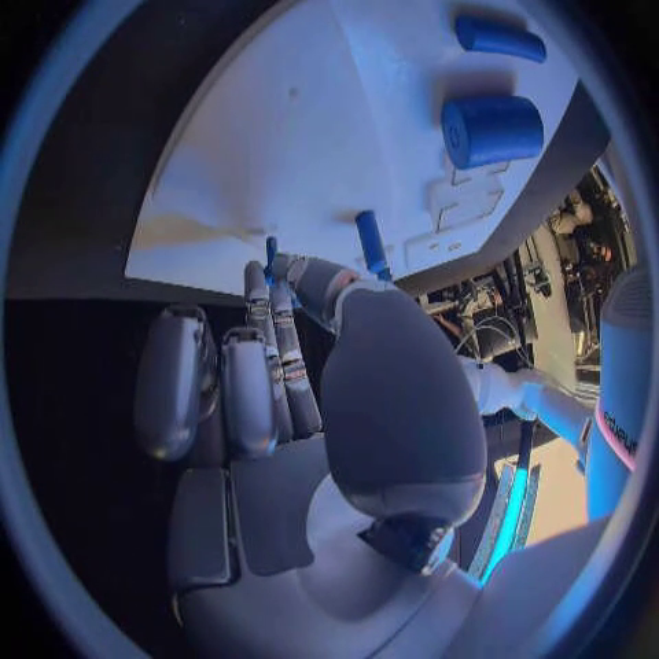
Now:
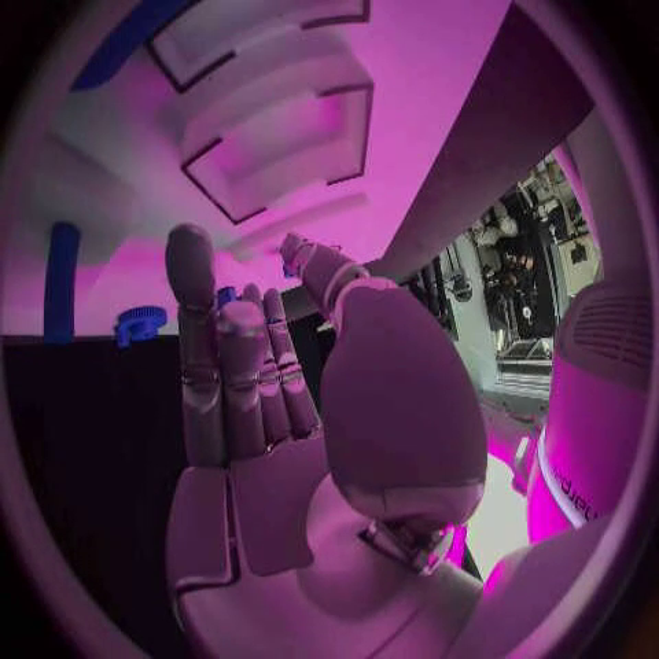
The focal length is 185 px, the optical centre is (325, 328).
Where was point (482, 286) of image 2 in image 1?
[562, 280]
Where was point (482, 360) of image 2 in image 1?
[559, 365]
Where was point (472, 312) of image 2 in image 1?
[553, 309]
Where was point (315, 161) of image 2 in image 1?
[475, 208]
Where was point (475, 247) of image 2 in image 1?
[553, 236]
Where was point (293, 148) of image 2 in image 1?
[470, 204]
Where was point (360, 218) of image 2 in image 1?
[474, 226]
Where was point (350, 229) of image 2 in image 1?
[467, 233]
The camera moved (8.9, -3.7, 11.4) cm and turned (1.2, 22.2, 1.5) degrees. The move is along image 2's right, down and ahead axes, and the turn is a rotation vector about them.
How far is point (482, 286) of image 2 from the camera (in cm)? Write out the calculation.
Same point in image 1: (562, 280)
Lens distortion: too large to triangulate
Estimated depth: about 226.4 cm
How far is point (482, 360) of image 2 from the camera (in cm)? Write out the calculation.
Same point in image 1: (559, 365)
Lens distortion: too large to triangulate
Estimated depth: about 230.6 cm
